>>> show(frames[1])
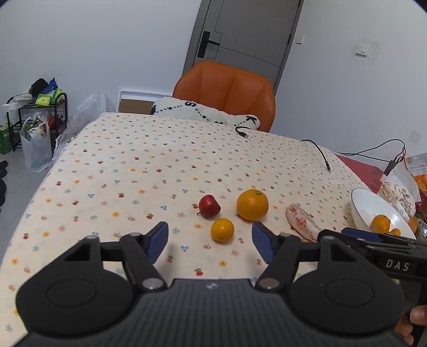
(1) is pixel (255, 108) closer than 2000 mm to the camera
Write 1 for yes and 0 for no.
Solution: 1
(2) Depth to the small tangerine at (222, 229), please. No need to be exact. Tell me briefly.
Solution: The camera is 191 mm from the small tangerine at (222, 229).
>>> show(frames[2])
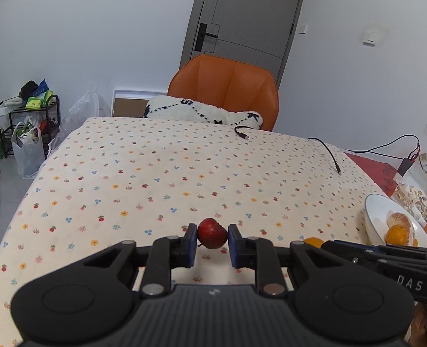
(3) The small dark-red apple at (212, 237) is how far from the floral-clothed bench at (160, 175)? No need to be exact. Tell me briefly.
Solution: approx 157 mm
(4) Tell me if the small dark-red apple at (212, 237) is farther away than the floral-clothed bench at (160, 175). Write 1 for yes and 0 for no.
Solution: 0
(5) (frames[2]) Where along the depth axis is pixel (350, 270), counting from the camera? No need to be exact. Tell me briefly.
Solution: Somewhere near 59 mm.
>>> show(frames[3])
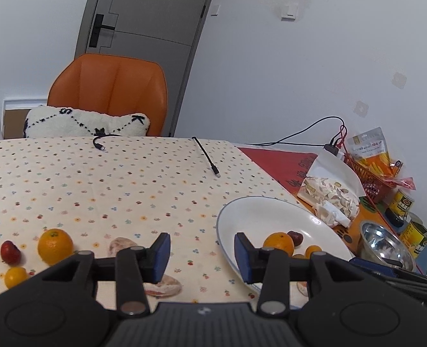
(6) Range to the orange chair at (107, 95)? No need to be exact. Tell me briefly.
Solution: It's about 839 mm away.
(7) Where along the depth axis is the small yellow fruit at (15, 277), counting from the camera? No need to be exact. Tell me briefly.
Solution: Close to 142 mm.
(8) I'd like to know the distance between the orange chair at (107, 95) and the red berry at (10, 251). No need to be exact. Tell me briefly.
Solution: I'd say 810 mm.
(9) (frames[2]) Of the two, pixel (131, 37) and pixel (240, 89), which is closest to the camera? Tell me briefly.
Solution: Pixel (240, 89) is nearer.
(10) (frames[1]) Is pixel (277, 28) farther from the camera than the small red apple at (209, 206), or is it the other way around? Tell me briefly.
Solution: Pixel (277, 28) is farther.
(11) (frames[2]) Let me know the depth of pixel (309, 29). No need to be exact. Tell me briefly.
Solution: Estimated at 1232 mm.
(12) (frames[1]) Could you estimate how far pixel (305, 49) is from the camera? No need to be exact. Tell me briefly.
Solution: 1275 mm.
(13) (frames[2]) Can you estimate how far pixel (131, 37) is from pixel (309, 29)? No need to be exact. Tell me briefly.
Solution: Around 1385 mm.
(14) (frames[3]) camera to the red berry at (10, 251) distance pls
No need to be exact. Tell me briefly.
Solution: It's about 161 mm away.
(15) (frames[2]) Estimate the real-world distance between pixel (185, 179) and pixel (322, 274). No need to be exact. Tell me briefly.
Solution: Around 233 mm.
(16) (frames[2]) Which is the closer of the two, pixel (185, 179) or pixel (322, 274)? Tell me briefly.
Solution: It's pixel (322, 274).
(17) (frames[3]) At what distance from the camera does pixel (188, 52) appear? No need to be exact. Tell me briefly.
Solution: The depth is 1686 mm.
